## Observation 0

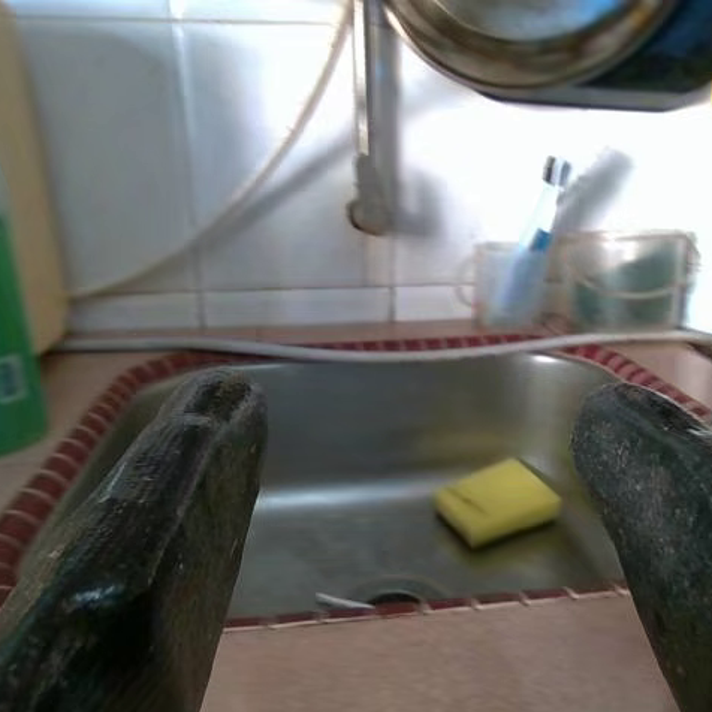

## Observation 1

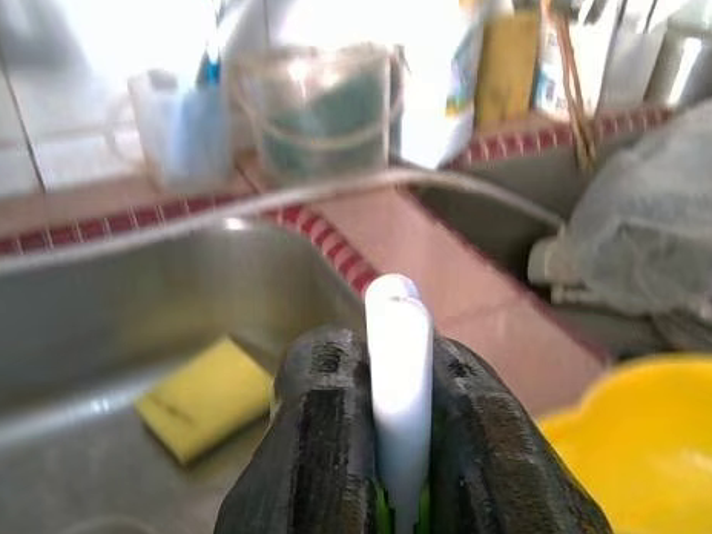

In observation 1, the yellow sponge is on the left.
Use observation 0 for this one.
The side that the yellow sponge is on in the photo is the right.
